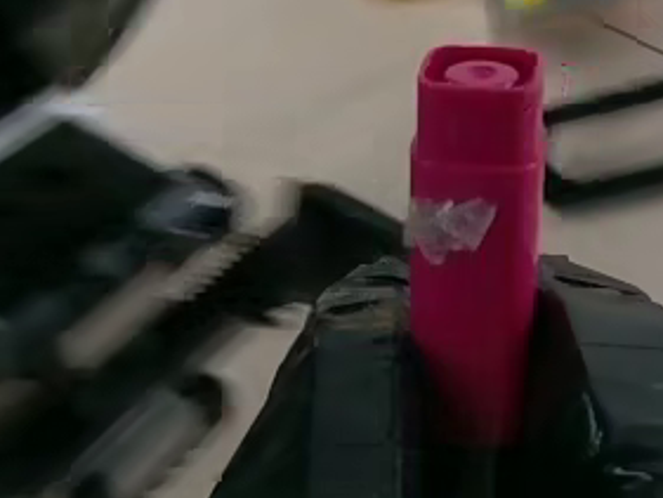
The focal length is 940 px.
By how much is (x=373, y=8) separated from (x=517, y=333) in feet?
1.31

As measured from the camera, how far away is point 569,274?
0.08m

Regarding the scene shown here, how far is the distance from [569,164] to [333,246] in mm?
188

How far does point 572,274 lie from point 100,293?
6.6cm

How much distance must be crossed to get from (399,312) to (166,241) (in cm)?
5.6

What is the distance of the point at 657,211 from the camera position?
29.3 cm

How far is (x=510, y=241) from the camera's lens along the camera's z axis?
0.234 feet

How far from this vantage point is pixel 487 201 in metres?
0.07

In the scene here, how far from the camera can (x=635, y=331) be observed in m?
0.07

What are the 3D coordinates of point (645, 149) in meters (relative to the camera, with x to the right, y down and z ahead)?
(0.106, -0.033, 0.308)

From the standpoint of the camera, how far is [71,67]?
0.14 m

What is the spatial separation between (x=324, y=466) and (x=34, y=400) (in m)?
0.08

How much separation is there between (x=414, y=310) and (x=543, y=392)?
12mm

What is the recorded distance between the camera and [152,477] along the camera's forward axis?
14.3cm

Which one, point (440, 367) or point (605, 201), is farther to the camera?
point (605, 201)

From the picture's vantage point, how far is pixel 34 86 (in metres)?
0.13

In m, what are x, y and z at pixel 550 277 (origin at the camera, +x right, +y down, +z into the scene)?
(0.020, 0.002, 0.082)

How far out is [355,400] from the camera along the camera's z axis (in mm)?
68

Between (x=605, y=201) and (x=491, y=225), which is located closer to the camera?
(x=491, y=225)

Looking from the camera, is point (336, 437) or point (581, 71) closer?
point (336, 437)

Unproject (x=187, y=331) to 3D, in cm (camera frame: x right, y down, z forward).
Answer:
(-2.1, 1.2, 14.1)
